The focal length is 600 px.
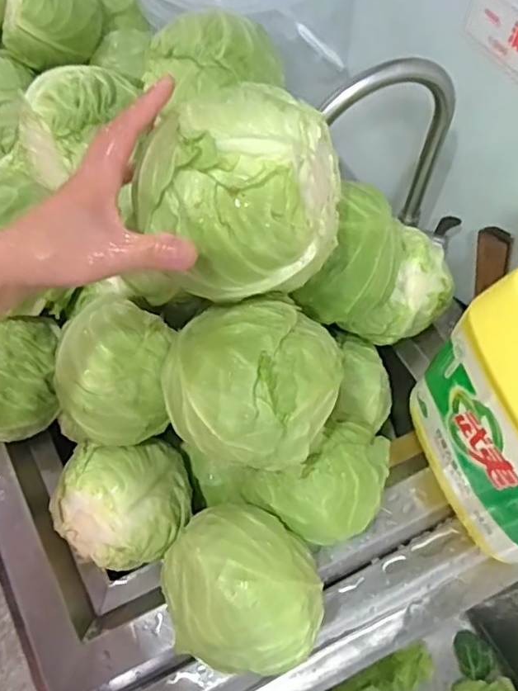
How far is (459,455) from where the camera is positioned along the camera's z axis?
21.47 inches

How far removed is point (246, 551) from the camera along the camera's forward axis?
43.9 centimetres

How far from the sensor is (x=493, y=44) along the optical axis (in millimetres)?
580

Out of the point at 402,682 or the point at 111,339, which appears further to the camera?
the point at 402,682

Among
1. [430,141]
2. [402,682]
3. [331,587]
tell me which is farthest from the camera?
[402,682]

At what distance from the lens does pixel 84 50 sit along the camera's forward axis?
0.860 m

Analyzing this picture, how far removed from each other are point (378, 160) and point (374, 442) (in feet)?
1.324

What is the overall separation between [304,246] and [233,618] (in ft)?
0.889

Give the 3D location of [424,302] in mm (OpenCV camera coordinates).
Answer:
(164, -40, 625)

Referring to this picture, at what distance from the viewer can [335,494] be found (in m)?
0.493

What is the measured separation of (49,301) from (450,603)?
1.567 feet

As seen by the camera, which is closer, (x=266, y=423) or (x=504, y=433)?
(x=266, y=423)

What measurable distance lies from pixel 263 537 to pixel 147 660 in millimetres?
179

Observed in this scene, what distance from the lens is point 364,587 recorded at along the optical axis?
1.824 feet

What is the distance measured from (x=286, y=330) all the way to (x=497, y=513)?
308 millimetres

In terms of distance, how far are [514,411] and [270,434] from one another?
0.183m

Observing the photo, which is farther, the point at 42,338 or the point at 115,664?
the point at 42,338

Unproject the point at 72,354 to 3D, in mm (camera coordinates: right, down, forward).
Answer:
(-159, 8, 495)

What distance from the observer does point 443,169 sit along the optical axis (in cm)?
70.2

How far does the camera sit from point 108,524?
51.4 cm

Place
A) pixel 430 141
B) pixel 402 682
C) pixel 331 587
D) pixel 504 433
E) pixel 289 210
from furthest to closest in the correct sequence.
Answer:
pixel 402 682 > pixel 430 141 > pixel 331 587 > pixel 504 433 > pixel 289 210

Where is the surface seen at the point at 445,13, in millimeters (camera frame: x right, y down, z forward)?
(170, -303, 614)

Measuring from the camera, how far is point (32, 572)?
0.548 meters
